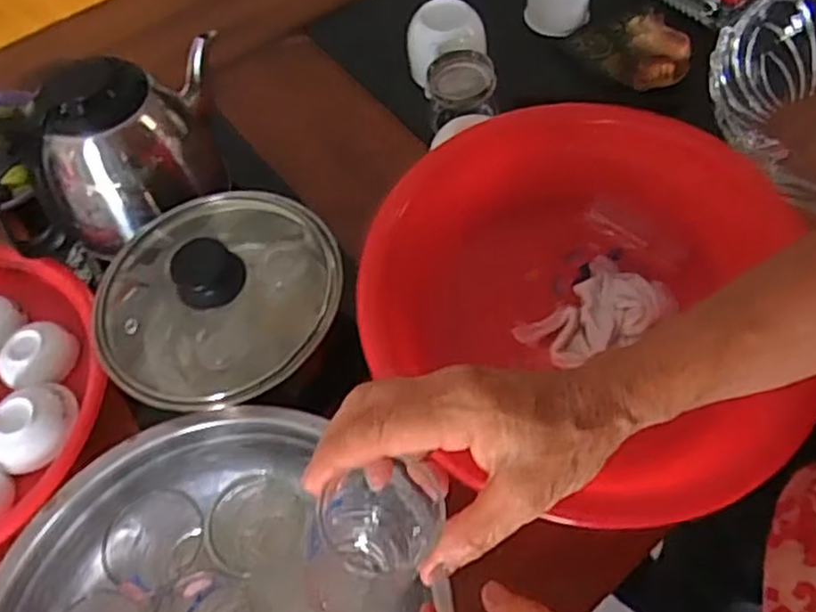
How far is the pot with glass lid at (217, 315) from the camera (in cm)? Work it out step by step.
Edges: (94, 298), (342, 298)
True size ≈ 17.3 cm
Apparent size = 342 - 94 = 248 px
Focal length ≈ 700 px
Depth = focal length · true size / apparent size = 700 · 17.3 / 248 = 48.8 cm
